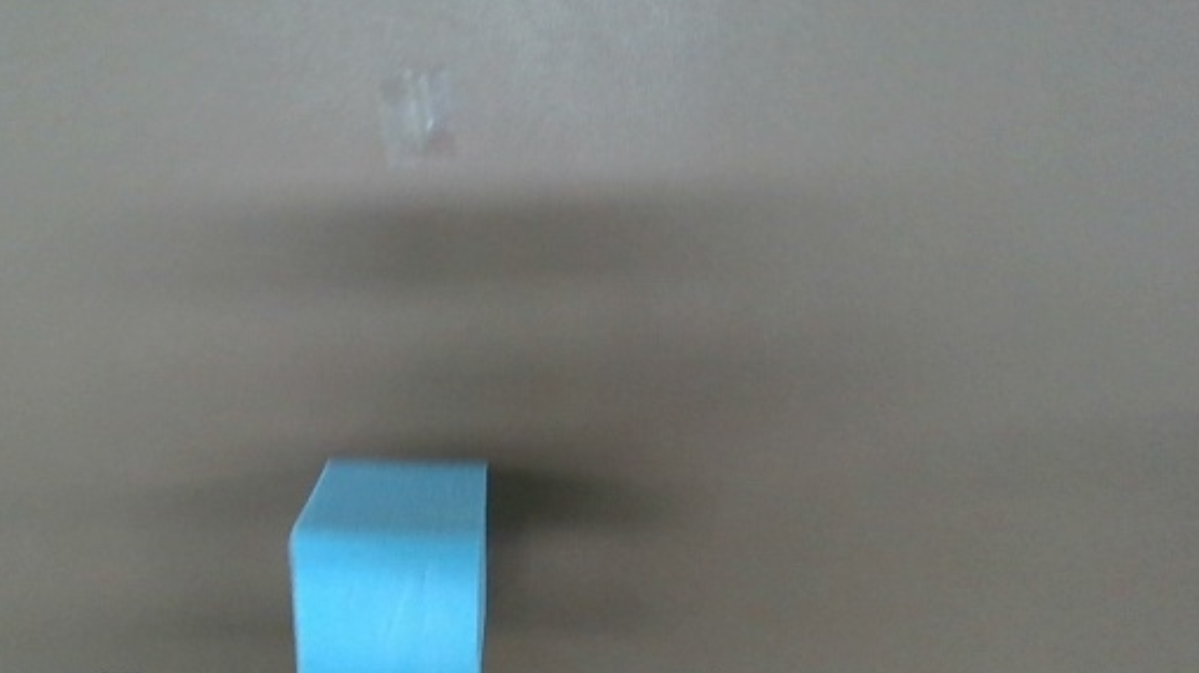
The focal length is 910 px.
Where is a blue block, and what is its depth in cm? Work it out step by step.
Location: (389, 533)
Edge pixels: (293, 586), (484, 586)
Size in the image = 484 − 293 = 191 px
Physical size ≈ 5.5 cm
Distance from the camera = focal length × physical size / size in the image = 910 × 5.5 / 191 = 26.2 cm
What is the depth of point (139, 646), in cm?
36.0
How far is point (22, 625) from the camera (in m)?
0.360
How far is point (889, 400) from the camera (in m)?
0.318
